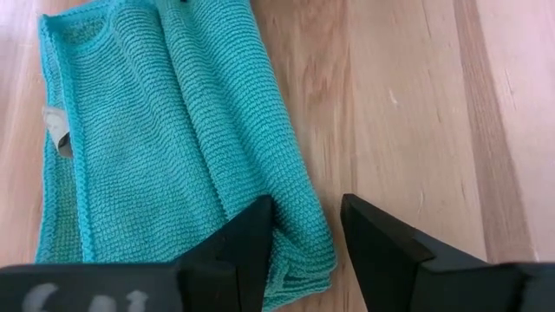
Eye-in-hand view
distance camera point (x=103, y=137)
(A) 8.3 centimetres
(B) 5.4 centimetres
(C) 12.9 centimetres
(C)
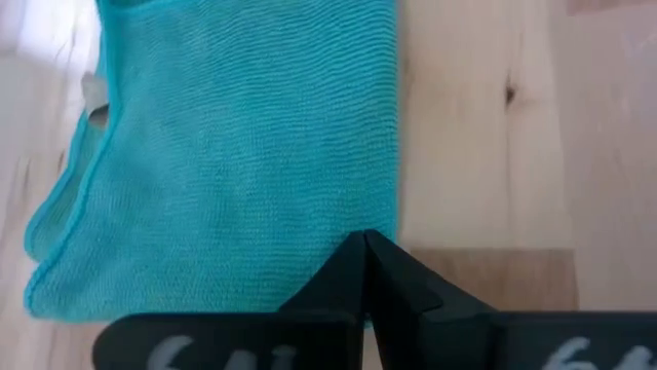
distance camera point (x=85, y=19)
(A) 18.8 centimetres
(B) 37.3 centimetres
(A)
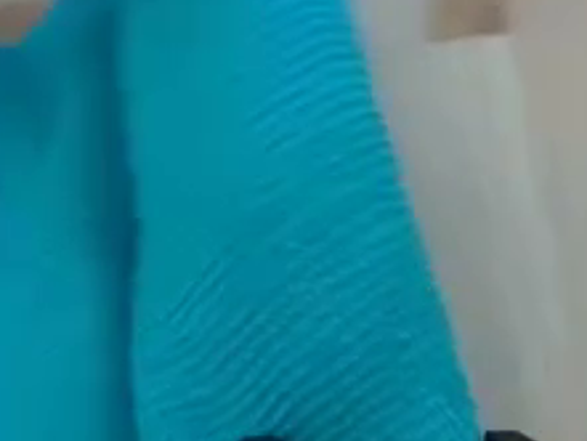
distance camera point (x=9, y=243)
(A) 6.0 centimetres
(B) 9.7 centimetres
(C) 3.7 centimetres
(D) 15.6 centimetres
(D)
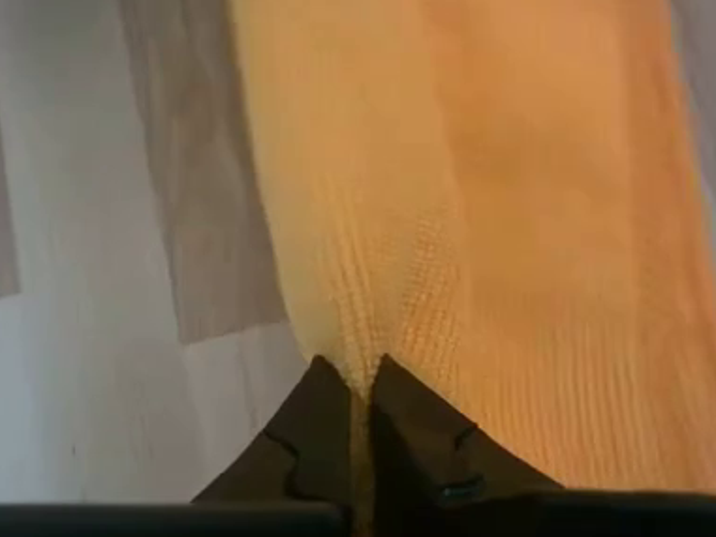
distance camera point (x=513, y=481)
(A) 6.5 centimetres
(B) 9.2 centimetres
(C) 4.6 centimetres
(A)
